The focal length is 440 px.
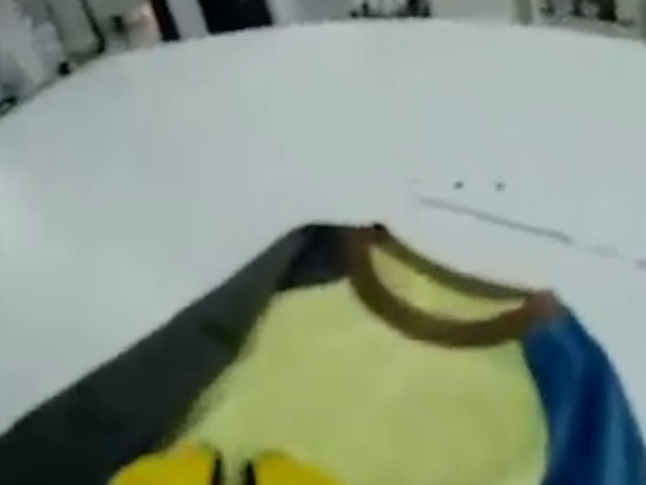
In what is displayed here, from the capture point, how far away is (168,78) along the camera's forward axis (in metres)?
0.877

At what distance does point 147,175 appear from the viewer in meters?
0.487

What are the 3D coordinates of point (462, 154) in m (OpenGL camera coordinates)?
(0.133, 0.080, -0.392)

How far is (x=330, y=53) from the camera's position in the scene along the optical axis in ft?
2.446

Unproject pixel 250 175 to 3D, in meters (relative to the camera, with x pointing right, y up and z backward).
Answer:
(-0.072, 0.067, -0.434)

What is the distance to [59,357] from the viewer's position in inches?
10.77

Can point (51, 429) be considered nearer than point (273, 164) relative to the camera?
Yes

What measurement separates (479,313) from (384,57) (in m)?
0.546

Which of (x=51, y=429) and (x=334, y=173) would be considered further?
(x=334, y=173)

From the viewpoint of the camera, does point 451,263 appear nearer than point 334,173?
Yes

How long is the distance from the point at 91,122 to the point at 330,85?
1.615ft

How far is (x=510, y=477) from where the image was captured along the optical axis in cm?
16.0

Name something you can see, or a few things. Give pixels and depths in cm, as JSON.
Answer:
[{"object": "garment", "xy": [414, 406], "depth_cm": 20.6}]

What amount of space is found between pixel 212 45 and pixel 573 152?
99.4cm

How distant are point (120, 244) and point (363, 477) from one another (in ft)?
1.016

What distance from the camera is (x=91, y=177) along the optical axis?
0.527 metres

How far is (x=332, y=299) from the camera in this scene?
0.274 meters

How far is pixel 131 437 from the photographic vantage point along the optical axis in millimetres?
189
